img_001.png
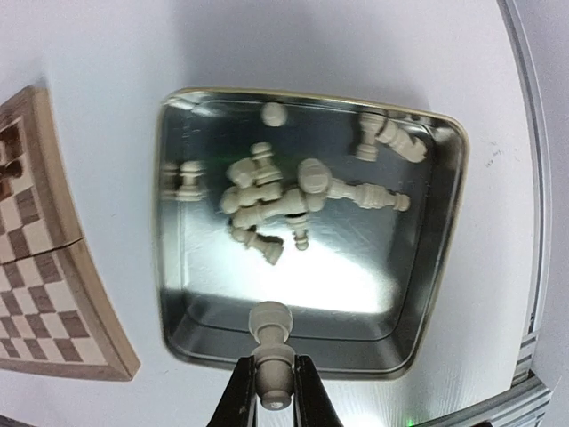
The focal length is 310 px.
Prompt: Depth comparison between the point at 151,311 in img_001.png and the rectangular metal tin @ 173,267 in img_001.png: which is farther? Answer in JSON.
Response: {"result": "point at 151,311 in img_001.png"}

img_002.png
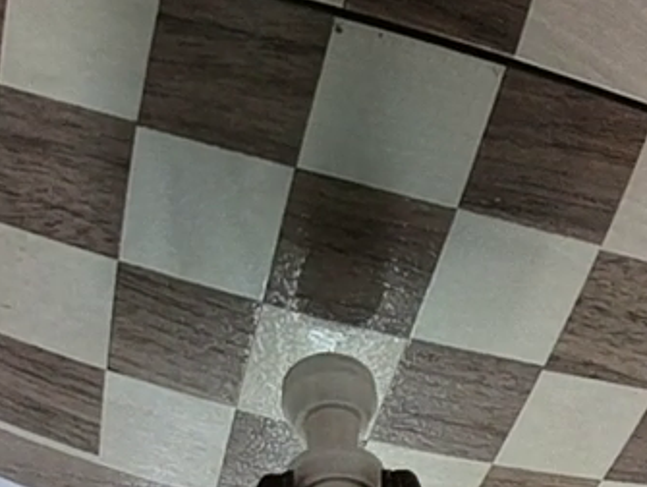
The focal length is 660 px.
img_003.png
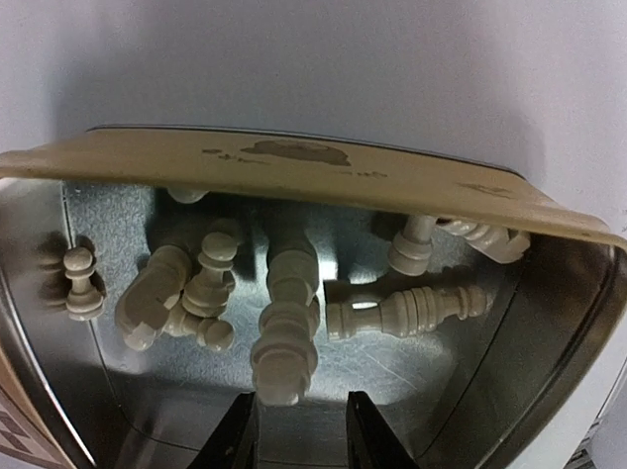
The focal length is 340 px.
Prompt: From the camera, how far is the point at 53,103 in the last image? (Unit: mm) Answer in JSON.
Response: {"result_mm": 96}

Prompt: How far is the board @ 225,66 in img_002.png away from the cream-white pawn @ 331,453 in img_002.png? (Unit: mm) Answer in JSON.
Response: {"result_mm": 67}

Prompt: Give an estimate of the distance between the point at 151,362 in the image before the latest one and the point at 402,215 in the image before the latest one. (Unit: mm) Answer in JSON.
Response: {"result_mm": 65}

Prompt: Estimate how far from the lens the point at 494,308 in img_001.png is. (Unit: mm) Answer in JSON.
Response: {"result_mm": 234}

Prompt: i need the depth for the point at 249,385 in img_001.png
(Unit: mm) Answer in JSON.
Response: {"result_mm": 75}

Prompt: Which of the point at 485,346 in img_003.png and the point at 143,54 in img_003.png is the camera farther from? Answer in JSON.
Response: {"result": "point at 485,346 in img_003.png"}

